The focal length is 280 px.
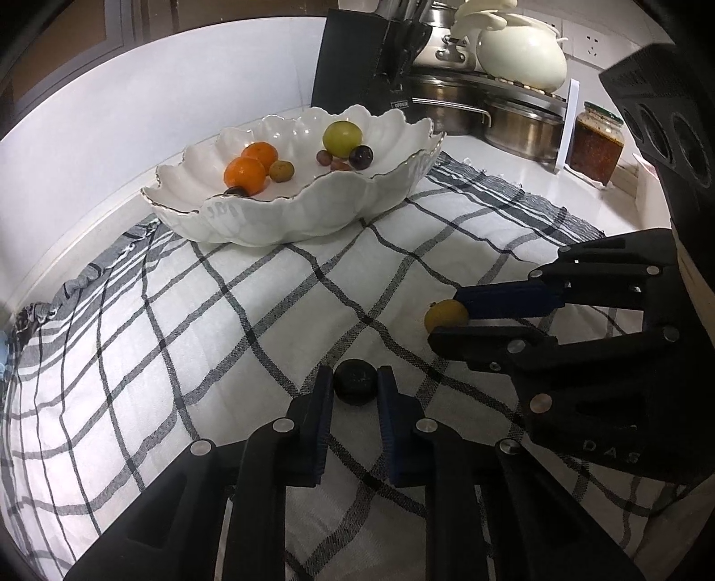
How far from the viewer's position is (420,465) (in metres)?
0.066

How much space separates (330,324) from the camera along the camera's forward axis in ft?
0.513

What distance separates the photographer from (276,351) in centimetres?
14.6

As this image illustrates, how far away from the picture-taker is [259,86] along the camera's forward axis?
12.18 inches

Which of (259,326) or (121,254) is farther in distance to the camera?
(121,254)

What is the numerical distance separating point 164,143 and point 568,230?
0.496m

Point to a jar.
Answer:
(597, 143)

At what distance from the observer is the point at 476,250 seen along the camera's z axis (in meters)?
0.192

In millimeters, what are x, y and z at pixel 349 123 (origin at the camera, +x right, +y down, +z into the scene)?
(-6, -212, 273)

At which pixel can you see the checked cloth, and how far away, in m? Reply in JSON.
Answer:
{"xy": [223, 357], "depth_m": 0.145}

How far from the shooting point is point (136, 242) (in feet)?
0.804

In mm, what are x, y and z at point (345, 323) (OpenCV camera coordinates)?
(-5, 11, 156)

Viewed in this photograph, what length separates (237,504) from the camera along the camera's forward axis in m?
0.046

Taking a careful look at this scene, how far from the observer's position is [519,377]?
0.077m

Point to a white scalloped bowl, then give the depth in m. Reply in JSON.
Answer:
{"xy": [291, 219], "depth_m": 0.157}

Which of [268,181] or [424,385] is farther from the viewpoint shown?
[268,181]

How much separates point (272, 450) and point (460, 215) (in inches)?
9.16

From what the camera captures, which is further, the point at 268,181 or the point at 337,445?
the point at 268,181

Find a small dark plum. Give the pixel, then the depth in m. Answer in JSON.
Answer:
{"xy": [355, 381], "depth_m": 0.118}

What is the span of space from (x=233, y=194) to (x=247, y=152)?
8.4 cm

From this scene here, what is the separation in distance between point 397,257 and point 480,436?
0.128 meters
